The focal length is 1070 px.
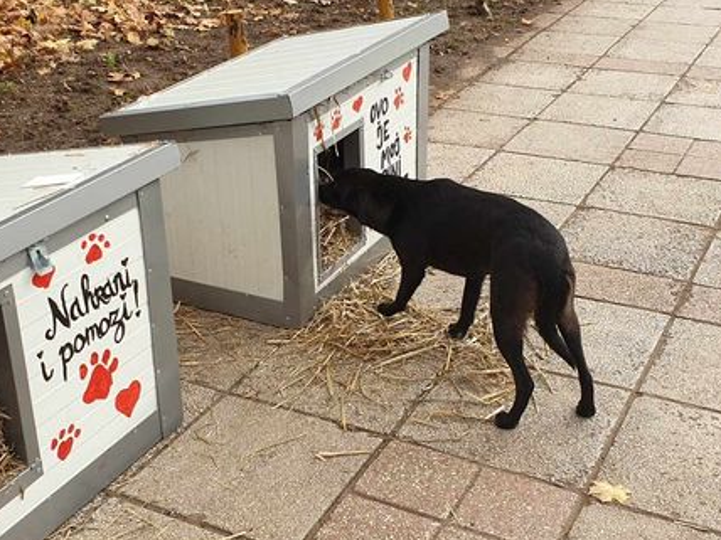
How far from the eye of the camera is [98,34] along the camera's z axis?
870 cm

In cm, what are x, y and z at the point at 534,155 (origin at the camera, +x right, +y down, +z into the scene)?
(108, -71, 675)

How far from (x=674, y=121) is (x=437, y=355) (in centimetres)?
365

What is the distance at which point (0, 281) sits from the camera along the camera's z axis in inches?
115

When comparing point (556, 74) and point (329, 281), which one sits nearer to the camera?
point (329, 281)

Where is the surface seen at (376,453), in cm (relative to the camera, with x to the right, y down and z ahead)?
(6, 65, 379)

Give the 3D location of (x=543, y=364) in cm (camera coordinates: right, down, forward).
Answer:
(73, 38, 436)

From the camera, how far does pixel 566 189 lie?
6201 mm

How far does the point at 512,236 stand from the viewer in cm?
377

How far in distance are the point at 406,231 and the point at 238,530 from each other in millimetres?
1394

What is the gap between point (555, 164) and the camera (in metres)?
6.60

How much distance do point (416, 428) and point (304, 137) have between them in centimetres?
123

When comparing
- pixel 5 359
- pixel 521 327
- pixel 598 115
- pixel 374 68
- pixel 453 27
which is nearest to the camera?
pixel 5 359

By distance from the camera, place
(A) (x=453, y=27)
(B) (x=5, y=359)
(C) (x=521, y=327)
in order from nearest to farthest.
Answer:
(B) (x=5, y=359), (C) (x=521, y=327), (A) (x=453, y=27)

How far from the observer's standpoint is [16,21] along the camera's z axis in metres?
8.66

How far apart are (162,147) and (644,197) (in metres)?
3.37

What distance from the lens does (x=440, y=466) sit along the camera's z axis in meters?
3.71

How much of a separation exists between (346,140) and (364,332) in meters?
0.96

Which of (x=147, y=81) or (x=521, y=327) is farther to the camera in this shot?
(x=147, y=81)

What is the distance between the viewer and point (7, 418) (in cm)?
316

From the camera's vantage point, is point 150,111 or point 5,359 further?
point 150,111

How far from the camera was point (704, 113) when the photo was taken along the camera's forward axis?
7501 millimetres

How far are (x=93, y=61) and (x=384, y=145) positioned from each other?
3.80m
